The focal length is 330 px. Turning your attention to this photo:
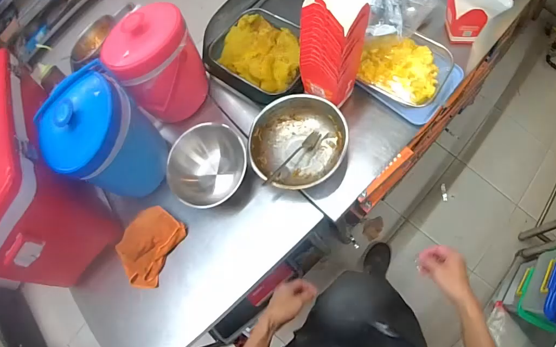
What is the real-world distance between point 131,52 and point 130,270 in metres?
0.496

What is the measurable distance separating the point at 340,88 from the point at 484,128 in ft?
3.788

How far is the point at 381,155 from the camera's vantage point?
73.1 cm

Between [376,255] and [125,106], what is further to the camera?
[376,255]

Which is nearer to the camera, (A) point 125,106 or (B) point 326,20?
(B) point 326,20

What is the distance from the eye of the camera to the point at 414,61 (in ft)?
2.397

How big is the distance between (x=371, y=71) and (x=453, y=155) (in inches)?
36.70

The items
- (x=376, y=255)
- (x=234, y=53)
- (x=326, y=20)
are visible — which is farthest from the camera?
(x=376, y=255)

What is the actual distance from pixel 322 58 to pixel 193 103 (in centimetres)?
36.0

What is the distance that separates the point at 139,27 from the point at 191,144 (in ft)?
0.956

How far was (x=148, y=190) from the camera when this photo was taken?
790 millimetres

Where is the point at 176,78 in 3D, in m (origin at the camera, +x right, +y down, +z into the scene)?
(-0.233, -0.200, 0.701)

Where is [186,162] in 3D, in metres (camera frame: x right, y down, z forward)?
(-0.217, -0.021, 0.768)

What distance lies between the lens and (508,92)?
1438 mm

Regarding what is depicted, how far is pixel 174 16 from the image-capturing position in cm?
66.5

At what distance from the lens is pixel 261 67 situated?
31.44 inches

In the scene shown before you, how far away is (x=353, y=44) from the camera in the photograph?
1.889ft

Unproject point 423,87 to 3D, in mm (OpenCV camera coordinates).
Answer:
(333, -197, 697)

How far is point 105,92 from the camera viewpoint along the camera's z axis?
0.592 meters

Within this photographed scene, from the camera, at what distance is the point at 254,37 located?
2.821ft

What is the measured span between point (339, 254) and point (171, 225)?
0.876m

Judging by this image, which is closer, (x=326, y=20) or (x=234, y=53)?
(x=326, y=20)

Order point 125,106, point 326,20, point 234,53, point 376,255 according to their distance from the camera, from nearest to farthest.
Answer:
point 326,20 < point 125,106 < point 234,53 < point 376,255
